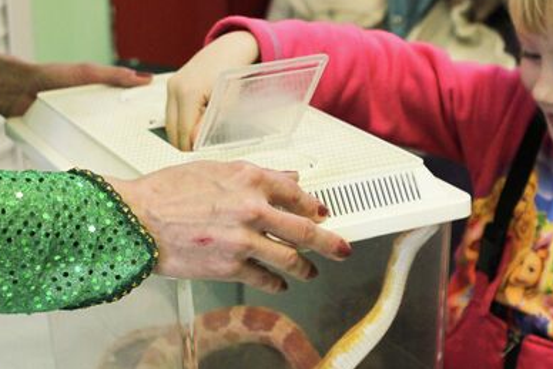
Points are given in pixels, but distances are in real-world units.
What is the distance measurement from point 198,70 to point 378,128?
0.28 m

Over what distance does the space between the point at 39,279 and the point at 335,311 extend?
0.86ft

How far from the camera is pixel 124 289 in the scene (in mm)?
839

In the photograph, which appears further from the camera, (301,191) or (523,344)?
(523,344)

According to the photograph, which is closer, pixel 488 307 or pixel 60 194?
pixel 60 194

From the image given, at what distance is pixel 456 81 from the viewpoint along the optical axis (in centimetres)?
126

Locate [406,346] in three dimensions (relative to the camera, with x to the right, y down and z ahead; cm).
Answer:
(11, 14, 100)

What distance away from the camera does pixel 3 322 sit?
1.42 metres

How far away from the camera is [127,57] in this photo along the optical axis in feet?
6.30

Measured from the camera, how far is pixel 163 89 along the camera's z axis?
1.14 meters

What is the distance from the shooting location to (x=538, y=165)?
1216 mm

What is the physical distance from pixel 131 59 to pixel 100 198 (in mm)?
1089

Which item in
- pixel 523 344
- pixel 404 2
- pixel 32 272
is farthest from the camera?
pixel 404 2

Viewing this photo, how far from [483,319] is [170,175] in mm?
462

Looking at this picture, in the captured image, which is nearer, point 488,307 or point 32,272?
point 32,272

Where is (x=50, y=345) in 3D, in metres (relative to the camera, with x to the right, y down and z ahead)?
(-0.26, 0.19, 1.34)

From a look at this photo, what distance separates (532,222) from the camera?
1.20 meters

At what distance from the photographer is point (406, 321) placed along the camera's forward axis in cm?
98

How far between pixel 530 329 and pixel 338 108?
0.31 meters

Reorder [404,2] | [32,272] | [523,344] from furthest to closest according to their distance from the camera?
[404,2], [523,344], [32,272]

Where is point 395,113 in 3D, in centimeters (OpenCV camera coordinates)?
(13, -8, 127)

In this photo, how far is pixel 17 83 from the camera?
1199 mm

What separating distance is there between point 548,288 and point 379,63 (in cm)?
30
